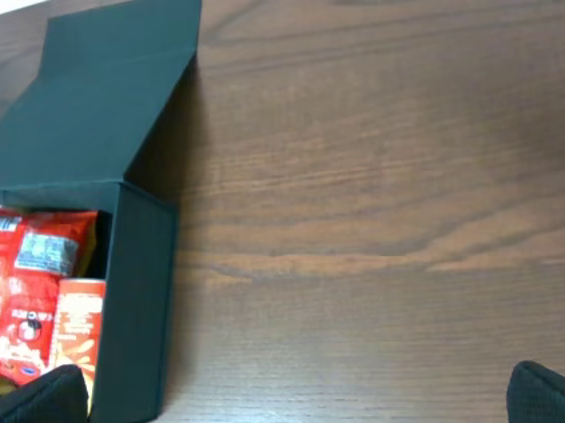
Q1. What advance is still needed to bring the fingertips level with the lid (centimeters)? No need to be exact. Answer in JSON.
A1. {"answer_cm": 30}

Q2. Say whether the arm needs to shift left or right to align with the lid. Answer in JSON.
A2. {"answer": "left"}

